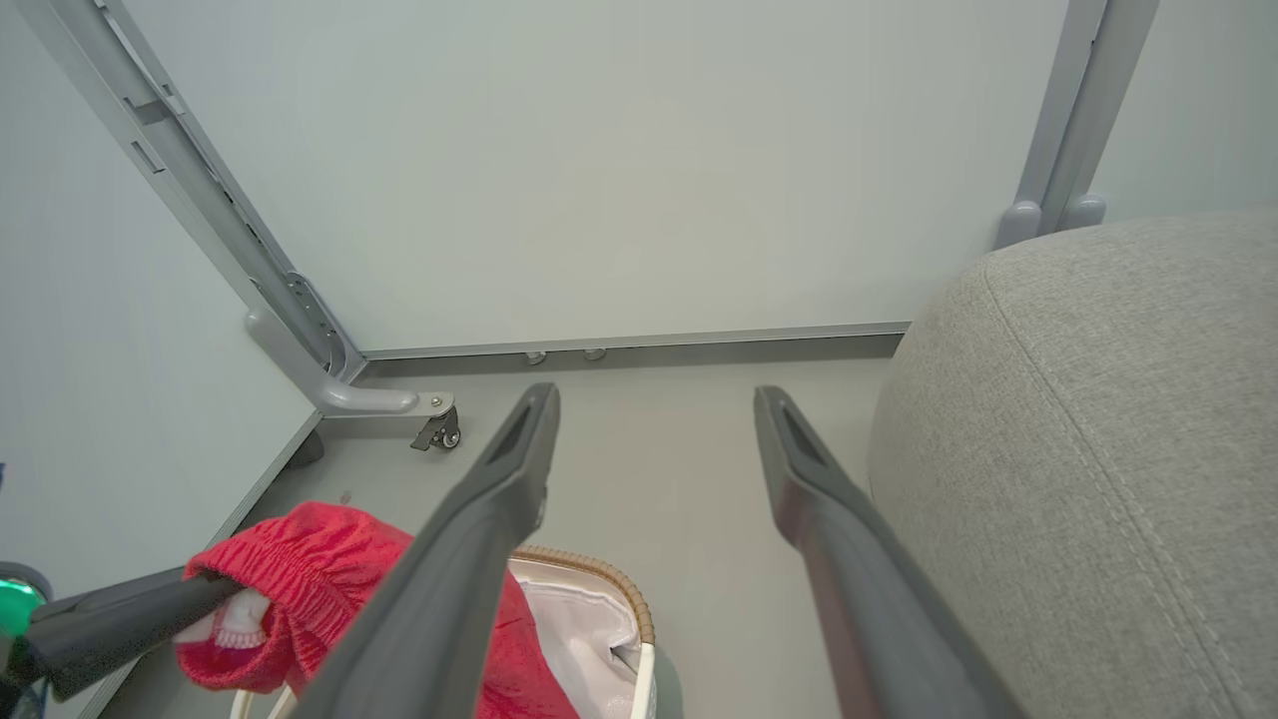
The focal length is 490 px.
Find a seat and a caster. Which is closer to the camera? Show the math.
Seat: at (1097, 448), depth ≈ 19.6 cm
Caster: at (434, 429), depth ≈ 68.2 cm
Comparison: 19.6 < 68.2
Closer: seat
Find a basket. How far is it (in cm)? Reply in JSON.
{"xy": [599, 574], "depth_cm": 38.4}
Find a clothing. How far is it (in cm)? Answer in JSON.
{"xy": [299, 579], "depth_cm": 19.7}
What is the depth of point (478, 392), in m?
0.80
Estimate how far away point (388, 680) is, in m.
0.05
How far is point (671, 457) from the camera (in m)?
0.63
